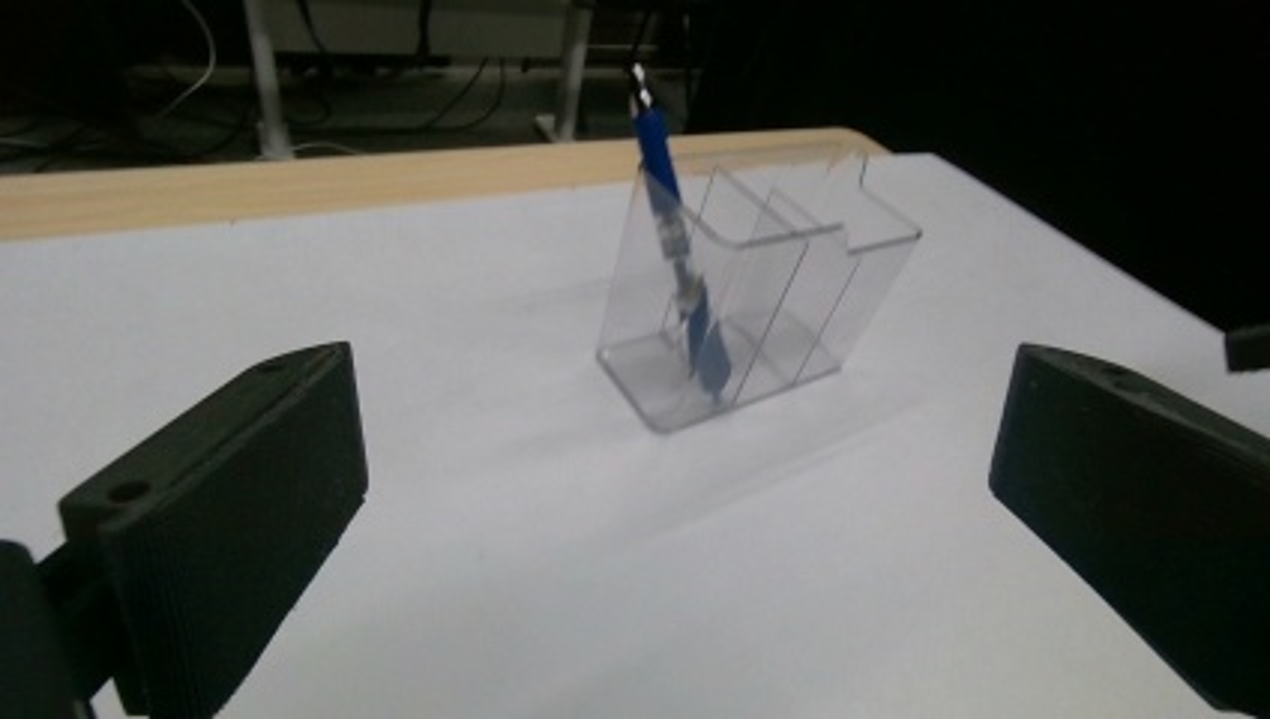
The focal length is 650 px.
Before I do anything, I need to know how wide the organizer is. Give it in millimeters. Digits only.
149

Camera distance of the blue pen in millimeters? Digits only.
264

